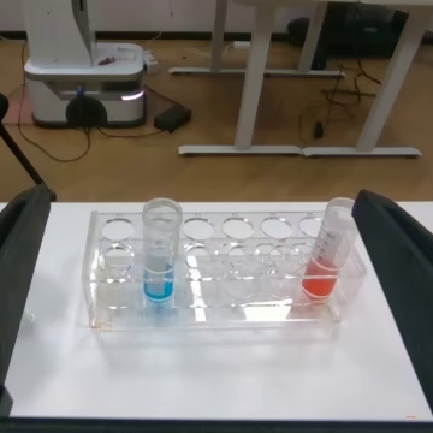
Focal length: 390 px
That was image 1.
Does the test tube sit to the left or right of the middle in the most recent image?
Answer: right
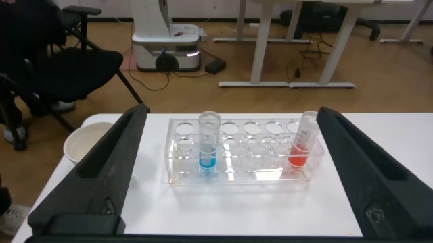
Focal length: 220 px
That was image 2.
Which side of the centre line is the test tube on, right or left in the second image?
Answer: right
